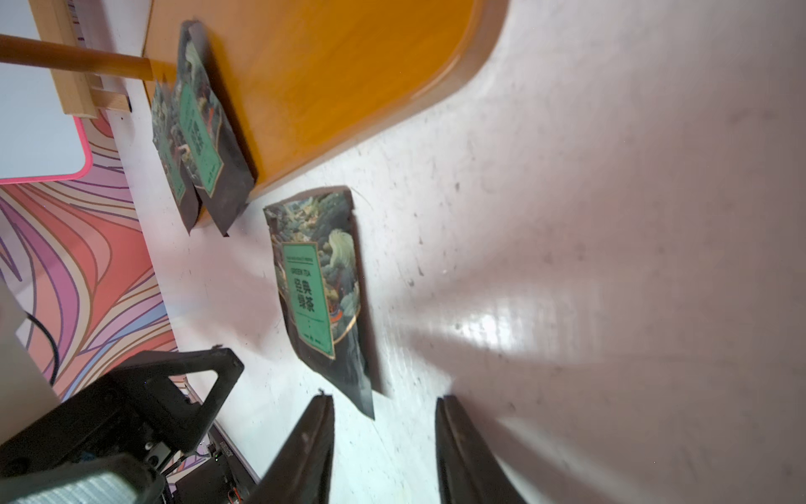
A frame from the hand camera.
* **sideways move to the green label near (303, 274):** 0.042 m to the left.
* **Cam-frame fingertip up/down to face the green label near (303, 274):** Up.
* **the green label near (303, 274) along-axis offset from fingertips:** 0.055 m.
